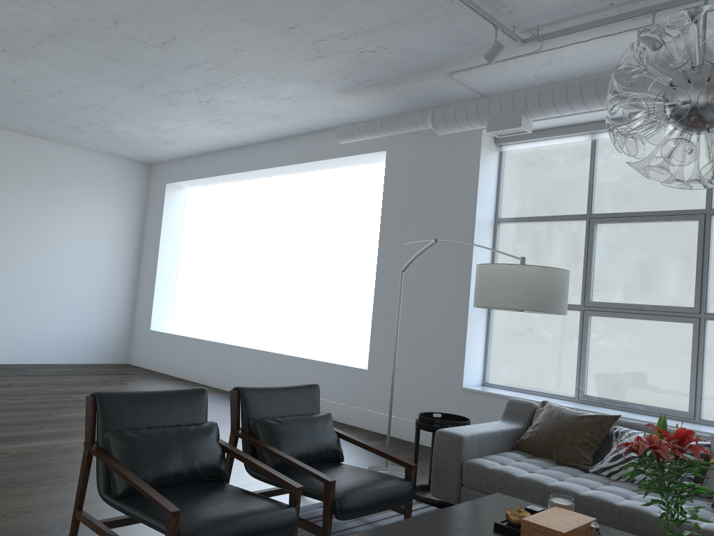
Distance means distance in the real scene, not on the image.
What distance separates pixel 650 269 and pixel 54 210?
49.6ft

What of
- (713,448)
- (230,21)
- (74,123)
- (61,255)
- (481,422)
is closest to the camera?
(713,448)

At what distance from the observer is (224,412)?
6.46m

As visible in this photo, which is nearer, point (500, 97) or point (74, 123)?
point (500, 97)

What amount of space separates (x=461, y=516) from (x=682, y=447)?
38.7 inches

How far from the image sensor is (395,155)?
251 inches

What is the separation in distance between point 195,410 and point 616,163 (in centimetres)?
1752

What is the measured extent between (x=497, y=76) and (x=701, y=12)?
3484 mm

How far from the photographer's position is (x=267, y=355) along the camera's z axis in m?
7.47

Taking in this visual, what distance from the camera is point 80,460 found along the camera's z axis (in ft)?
14.0

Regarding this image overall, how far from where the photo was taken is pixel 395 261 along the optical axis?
6.22 metres

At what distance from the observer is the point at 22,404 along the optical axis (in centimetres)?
597

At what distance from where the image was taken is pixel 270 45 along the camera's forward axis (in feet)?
16.2

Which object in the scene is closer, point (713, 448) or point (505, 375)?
point (713, 448)

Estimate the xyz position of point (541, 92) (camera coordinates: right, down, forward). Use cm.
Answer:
(134, -128, 450)

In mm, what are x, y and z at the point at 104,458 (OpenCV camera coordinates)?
(-1145, 864, 2800)

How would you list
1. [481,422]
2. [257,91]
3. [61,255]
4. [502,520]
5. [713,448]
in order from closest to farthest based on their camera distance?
[502,520] → [713,448] → [481,422] → [257,91] → [61,255]

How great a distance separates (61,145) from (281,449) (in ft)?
24.3

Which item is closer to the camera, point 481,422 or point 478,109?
point 478,109

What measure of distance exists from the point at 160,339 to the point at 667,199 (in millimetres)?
15349

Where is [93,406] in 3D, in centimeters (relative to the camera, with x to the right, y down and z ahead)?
(-127, 67, 299)

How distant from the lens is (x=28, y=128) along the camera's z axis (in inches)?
329

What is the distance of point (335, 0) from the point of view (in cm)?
410
